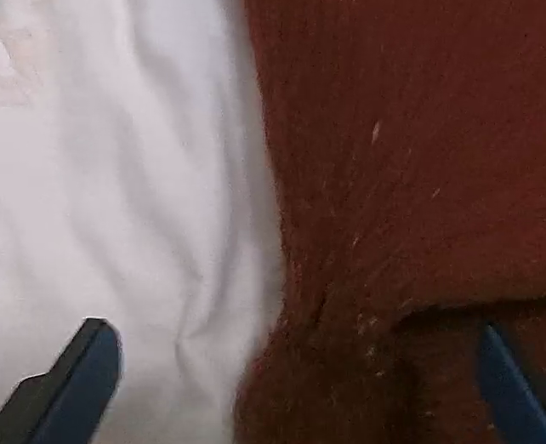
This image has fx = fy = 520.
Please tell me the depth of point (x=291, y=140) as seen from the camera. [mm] 141 mm
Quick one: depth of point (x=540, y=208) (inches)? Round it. 5 in
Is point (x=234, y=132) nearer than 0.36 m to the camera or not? yes
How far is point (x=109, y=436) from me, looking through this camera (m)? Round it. 0.13 m
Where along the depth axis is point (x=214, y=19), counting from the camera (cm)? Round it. 16 cm
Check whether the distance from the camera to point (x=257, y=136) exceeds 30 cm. no
